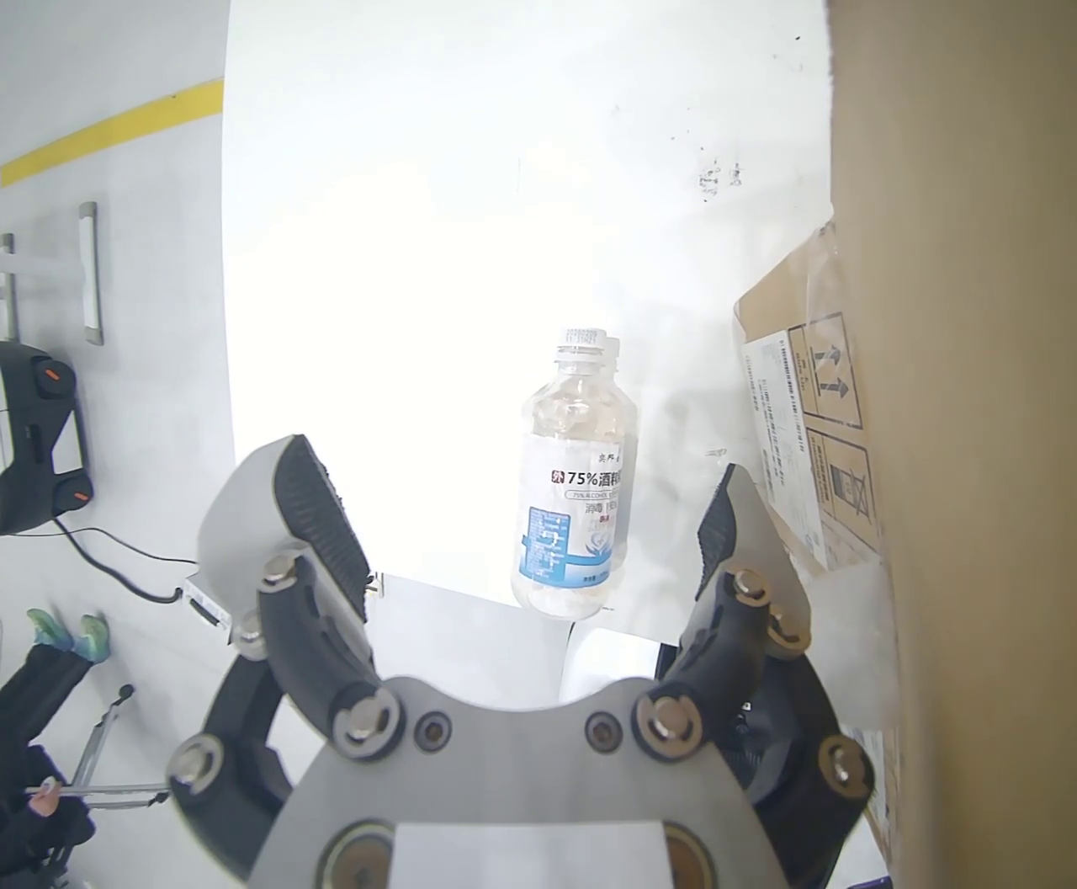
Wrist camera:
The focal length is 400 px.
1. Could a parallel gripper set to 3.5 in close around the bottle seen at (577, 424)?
yes
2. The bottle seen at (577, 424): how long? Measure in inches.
7.0 in
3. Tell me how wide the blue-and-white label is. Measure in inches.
2.2 in
